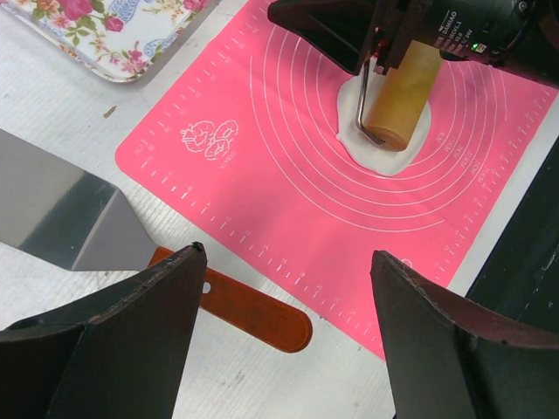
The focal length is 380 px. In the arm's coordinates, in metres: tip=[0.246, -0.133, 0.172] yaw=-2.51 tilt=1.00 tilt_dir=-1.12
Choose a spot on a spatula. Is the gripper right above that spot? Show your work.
Spatula: pixel (11, 192)
Where the gripper would land: (239, 251)
Error right in the image: about -0.165 m
Error up in the image: about 0.042 m
Image right, in the arm's axes = (cos(yaw), sin(yaw)) = (cos(-2.51), sin(-2.51)) = (-0.807, -0.590)
Image up, in the arm's axes = (-sin(yaw), cos(yaw)) = (0.590, -0.807)
Move = error right * image right + error up * image up = -0.165 * (-0.807, -0.590) + 0.042 * (0.590, -0.807) = (0.158, 0.063) m
Target = tip + move = (0.246, -0.133) + (0.158, 0.063) = (0.404, -0.070) m
Length of the move = sqrt(0.158^2 + 0.063^2) = 0.170 m
Lined up (within 0.02 m)? 0.170 >= 0.02, so no
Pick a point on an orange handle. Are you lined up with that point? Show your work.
Orange handle: pixel (248, 309)
Where the gripper would land: (239, 251)
Error right in the image: about -0.003 m
Error up in the image: about -0.033 m
Image right, in the arm's axes = (cos(yaw), sin(yaw)) = (cos(-2.51), sin(-2.51)) = (-0.807, -0.590)
Image up, in the arm's axes = (-sin(yaw), cos(yaw)) = (0.590, -0.807)
Move = error right * image right + error up * image up = -0.003 * (-0.807, -0.590) + (-0.033) * (0.590, -0.807) = (-0.017, 0.028) m
Target = tip + move = (0.246, -0.133) + (-0.017, 0.028) = (0.229, -0.105) m
Length of the move = sqrt((-0.017)^2 + 0.028^2) = 0.033 m
Lined up (within 0.02 m)? 0.033 >= 0.02, so no
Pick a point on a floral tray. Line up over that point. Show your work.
Floral tray: pixel (114, 34)
Where the gripper would land: (239, 251)
Error right in the image: about -0.101 m
Error up in the image: about 0.168 m
Image right, in the arm's axes = (cos(yaw), sin(yaw)) = (cos(-2.51), sin(-2.51)) = (-0.807, -0.590)
Image up, in the arm's axes = (-sin(yaw), cos(yaw)) = (0.590, -0.807)
Move = error right * image right + error up * image up = -0.101 * (-0.807, -0.590) + 0.168 * (0.590, -0.807) = (0.181, -0.076) m
Target = tip + move = (0.246, -0.133) + (0.181, -0.076) = (0.427, -0.209) m
Length of the move = sqrt(0.181^2 + (-0.076)^2) = 0.196 m
Lined up before the move (within 0.02 m)? 0.196 >= 0.02, so no
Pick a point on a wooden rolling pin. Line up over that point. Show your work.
Wooden rolling pin: pixel (397, 108)
Where the gripper would land: (239, 251)
Error right in the image: about 0.125 m
Error up in the image: about 0.119 m
Image right, in the arm's axes = (cos(yaw), sin(yaw)) = (cos(-2.51), sin(-2.51)) = (-0.807, -0.590)
Image up, in the arm's axes = (-sin(yaw), cos(yaw)) = (0.590, -0.807)
Move = error right * image right + error up * image up = 0.125 * (-0.807, -0.590) + 0.119 * (0.590, -0.807) = (-0.031, -0.170) m
Target = tip + move = (0.246, -0.133) + (-0.031, -0.170) = (0.215, -0.303) m
Length of the move = sqrt((-0.031)^2 + (-0.170)^2) = 0.173 m
Lined up before the move (within 0.02 m)? 0.173 >= 0.02, so no
